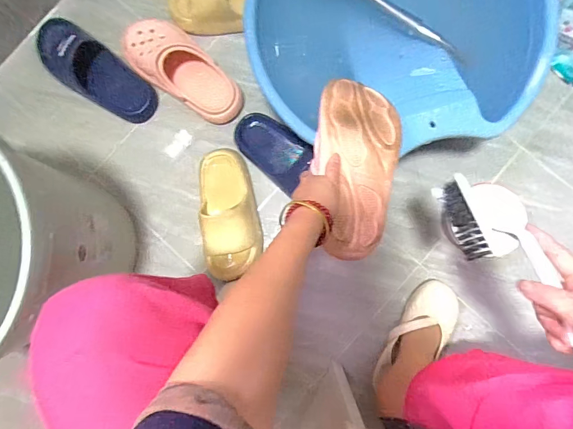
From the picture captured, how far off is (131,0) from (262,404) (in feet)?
2.821

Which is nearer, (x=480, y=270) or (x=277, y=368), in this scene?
(x=277, y=368)

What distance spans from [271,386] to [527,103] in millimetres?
562

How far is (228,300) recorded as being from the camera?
29.2cm

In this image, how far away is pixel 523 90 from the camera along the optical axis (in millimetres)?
557

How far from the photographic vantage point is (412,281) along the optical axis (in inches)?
27.83

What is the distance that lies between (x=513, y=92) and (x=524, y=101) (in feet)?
0.072

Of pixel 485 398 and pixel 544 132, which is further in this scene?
pixel 544 132

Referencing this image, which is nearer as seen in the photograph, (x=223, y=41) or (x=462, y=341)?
(x=462, y=341)

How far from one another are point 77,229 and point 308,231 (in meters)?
0.345

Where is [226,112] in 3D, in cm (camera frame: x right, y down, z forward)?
(-12.1, -20.6, 72.0)

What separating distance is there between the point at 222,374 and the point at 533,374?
1.460 ft

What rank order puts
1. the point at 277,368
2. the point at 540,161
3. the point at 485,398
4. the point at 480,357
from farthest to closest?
1. the point at 540,161
2. the point at 480,357
3. the point at 485,398
4. the point at 277,368

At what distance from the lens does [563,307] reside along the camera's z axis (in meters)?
0.329

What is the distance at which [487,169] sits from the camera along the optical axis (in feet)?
2.268

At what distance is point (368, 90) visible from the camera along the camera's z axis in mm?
534

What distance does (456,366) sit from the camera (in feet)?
1.817

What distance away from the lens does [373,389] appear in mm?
666

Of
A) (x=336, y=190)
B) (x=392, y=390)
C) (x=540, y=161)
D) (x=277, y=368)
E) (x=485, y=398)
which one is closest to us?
(x=277, y=368)

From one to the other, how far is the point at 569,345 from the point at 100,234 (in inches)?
24.83

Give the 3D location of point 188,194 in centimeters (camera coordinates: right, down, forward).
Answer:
(-21.1, -4.4, 77.2)

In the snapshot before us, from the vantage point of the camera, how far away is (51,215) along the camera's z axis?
1.426 ft

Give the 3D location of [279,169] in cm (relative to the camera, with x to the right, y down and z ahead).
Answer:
(-1.4, -9.1, 72.7)
